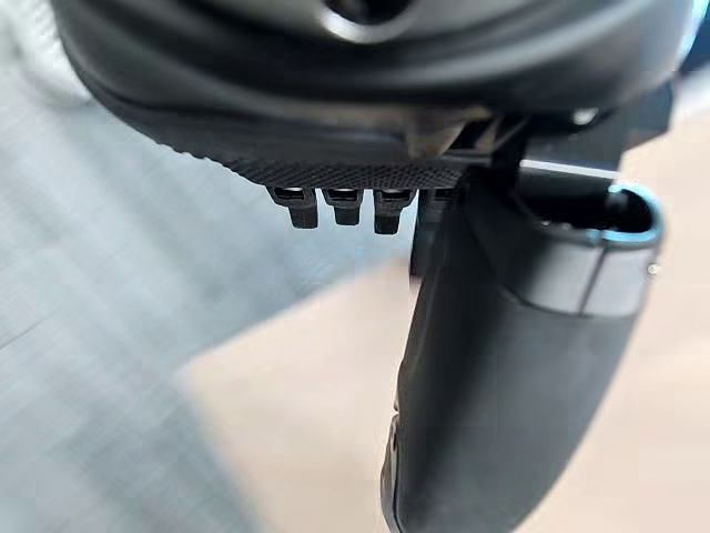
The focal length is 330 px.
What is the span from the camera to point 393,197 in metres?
0.117

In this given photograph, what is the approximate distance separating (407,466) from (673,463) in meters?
0.182

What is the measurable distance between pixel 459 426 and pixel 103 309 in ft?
2.109

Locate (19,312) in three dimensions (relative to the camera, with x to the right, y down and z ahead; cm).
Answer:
(-49.6, 4.2, 46.4)

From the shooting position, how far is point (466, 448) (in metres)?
0.063

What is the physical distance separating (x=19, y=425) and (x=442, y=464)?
0.625 m

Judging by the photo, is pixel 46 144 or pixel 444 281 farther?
pixel 46 144

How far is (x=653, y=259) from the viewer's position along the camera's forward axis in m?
0.047

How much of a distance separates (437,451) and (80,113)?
0.798 meters

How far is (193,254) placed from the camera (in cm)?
64.0

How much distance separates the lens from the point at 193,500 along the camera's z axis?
0.537 meters

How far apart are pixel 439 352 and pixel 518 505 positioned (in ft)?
0.120

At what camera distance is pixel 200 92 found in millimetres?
46

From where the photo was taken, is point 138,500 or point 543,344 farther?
point 138,500

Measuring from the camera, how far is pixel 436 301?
0.203ft

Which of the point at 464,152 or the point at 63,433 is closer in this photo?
the point at 464,152

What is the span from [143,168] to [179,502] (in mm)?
582

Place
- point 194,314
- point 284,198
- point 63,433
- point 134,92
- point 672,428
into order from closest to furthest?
point 134,92 < point 284,198 < point 672,428 < point 63,433 < point 194,314

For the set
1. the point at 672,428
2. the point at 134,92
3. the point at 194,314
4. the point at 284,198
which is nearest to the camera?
the point at 134,92

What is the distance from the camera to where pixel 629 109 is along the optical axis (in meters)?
0.046

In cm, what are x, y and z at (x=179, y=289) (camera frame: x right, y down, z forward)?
(-34.8, 1.1, 60.8)

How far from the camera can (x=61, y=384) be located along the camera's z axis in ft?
1.553

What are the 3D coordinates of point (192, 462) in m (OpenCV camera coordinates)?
(-0.294, 0.296, 0.551)
